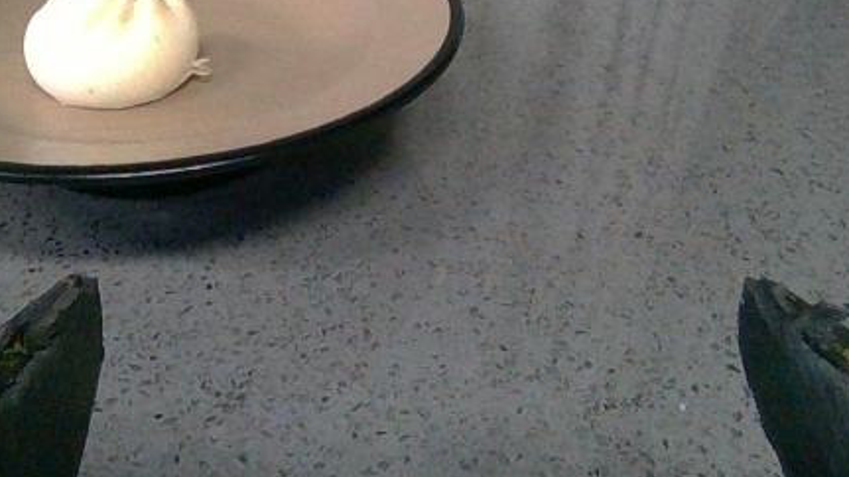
- quick check: the cream-white bun at pixel 115,36 left or right of the tool tip
Reply in plain English.
- With respect to the fingers, the cream-white bun at pixel 115,36 is located on the left.
- Determine if the end effector, advanced 0.068 m along its pointing direction, would still be short of the cream-white bun at pixel 115,36.
- Yes.
